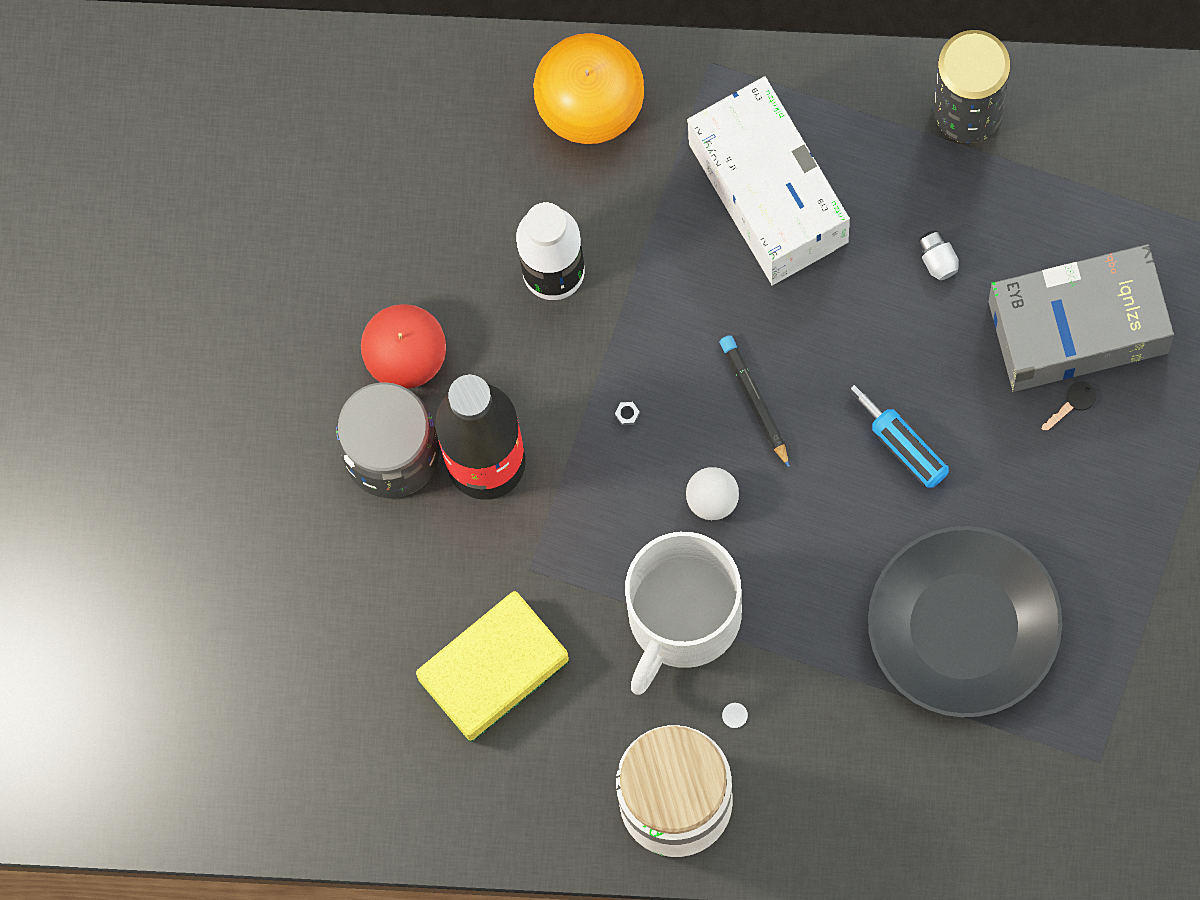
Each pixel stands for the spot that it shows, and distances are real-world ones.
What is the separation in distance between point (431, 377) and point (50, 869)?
466 mm

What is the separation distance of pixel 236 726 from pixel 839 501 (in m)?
0.484

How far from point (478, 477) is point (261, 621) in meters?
0.209

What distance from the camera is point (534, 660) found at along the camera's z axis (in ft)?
13.307

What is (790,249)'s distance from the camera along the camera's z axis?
160.29 inches

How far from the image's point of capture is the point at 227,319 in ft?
13.629

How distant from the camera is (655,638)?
13.106ft

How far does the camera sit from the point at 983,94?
4.035m

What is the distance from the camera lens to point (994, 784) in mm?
4062

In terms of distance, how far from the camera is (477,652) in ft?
13.315

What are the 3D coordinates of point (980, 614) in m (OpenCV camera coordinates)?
(0.285, 0.123, 4.084)

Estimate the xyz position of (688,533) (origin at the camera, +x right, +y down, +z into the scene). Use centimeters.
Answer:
(6.5, 6.1, 401.0)

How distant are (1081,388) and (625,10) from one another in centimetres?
90.4

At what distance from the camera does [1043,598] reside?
4071 millimetres
